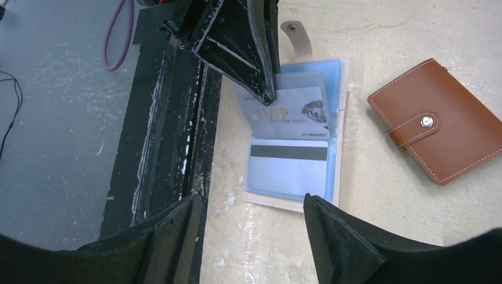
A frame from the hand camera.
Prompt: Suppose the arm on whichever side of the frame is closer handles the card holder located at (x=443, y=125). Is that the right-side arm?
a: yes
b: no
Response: a

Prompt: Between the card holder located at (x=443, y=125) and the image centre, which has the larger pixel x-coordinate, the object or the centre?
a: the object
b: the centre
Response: a

